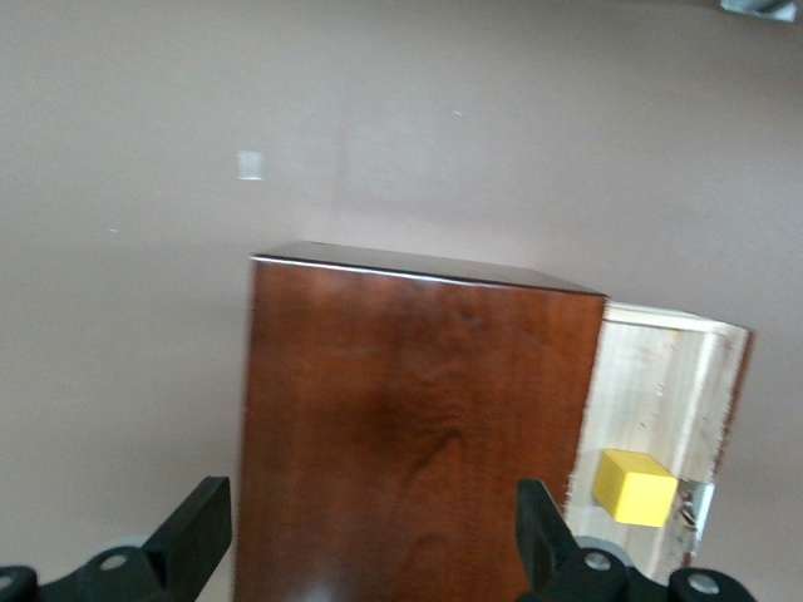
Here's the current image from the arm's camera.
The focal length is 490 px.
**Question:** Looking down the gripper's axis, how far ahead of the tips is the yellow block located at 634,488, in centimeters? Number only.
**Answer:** 25.5

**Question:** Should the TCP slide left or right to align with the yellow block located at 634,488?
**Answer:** right

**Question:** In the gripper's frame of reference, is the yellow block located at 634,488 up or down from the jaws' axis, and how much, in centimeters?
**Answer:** 12.3 down

